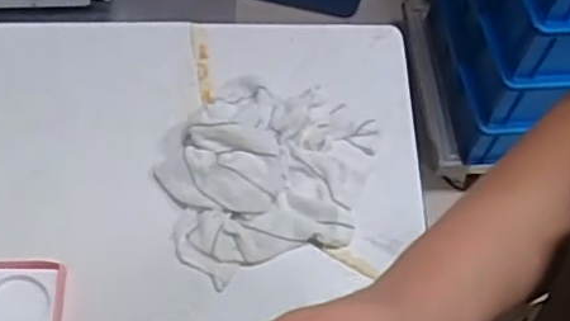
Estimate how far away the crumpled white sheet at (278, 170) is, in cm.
74.0
